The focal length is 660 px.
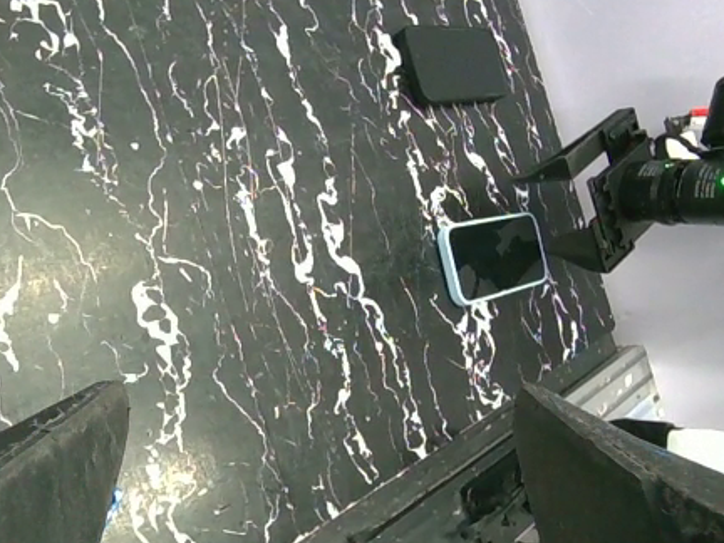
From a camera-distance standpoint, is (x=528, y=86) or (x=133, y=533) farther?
(x=528, y=86)

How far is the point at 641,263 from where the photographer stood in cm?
79.6

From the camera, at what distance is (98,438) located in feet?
0.413

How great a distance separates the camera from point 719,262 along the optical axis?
739 millimetres

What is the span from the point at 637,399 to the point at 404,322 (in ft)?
1.340

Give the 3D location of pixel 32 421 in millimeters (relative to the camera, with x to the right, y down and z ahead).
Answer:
(-57, 26, 109)

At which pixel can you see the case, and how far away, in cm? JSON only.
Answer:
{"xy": [495, 258], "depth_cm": 65.3}

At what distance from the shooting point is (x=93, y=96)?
0.412 m

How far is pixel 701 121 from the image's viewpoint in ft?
2.184

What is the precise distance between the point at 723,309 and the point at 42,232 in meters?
0.706

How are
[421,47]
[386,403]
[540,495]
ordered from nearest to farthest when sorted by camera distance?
1. [540,495]
2. [386,403]
3. [421,47]

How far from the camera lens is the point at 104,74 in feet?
1.381

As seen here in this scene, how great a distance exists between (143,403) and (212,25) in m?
0.279

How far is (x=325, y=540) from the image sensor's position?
462mm

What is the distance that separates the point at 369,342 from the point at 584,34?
0.485 meters

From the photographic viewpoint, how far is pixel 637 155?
62.1 centimetres

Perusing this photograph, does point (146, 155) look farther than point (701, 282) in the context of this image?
No

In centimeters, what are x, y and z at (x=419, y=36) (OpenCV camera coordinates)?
(5.5, -22.4, 64.7)
